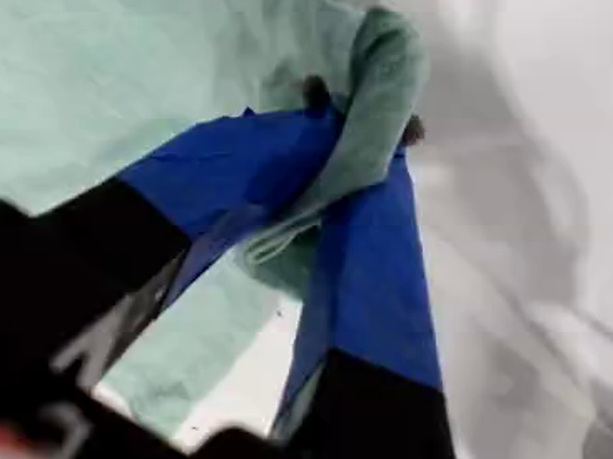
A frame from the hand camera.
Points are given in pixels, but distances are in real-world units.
What distance is there between pixel column 533, row 413 and pixel column 557, row 64? Round it. -> 6 inches
Tell me how far it is between pixel column 538, row 77 and pixel column 238, row 319. Round it. -> Around 6 inches, point to point.
Compare the depth of pixel column 600, row 74 and pixel column 578, row 282. Which is farther? -> Pixel column 578, row 282 is the more distant one.
